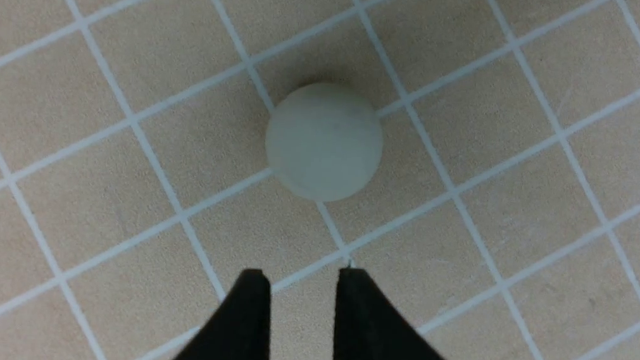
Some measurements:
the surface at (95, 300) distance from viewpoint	20 cm.
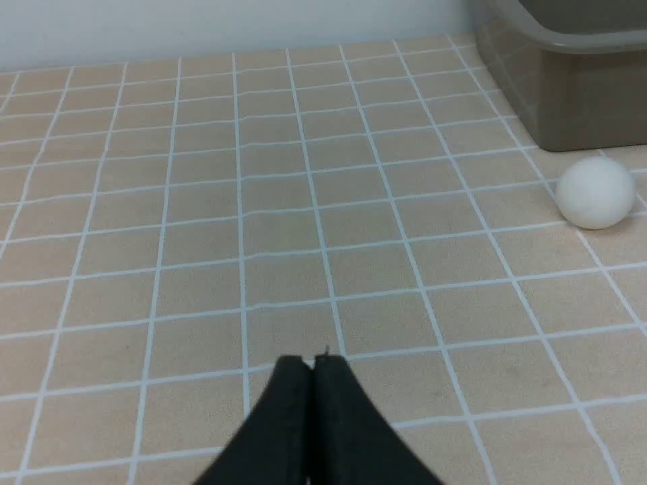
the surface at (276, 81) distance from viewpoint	51 cm.
